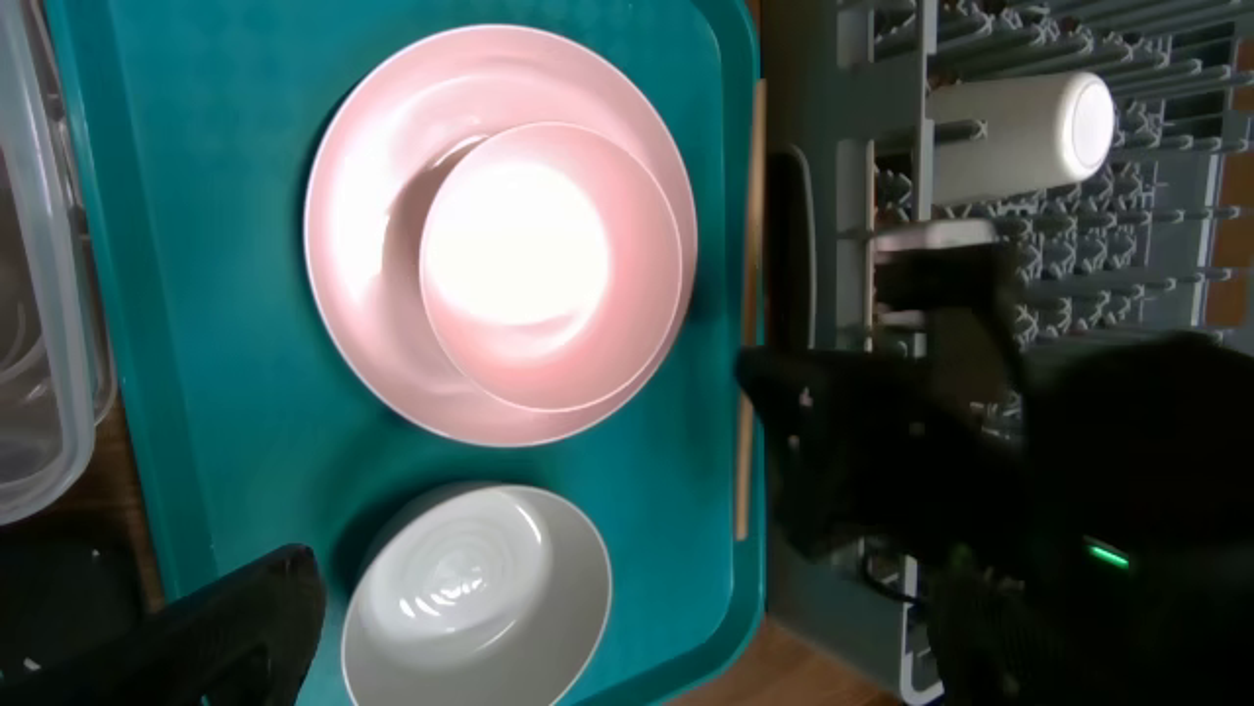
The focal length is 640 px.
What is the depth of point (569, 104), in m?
0.302
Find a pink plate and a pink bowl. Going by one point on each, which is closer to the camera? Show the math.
Pink plate: at (477, 81), depth ≈ 27.9 cm
Pink bowl: at (551, 257), depth ≈ 31.0 cm
Comparison: 27.9 < 31.0
Closer to the camera: pink plate
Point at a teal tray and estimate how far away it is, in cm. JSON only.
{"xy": [206, 81], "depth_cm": 23.7}
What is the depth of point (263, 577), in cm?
8.1
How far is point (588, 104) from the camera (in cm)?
30.5
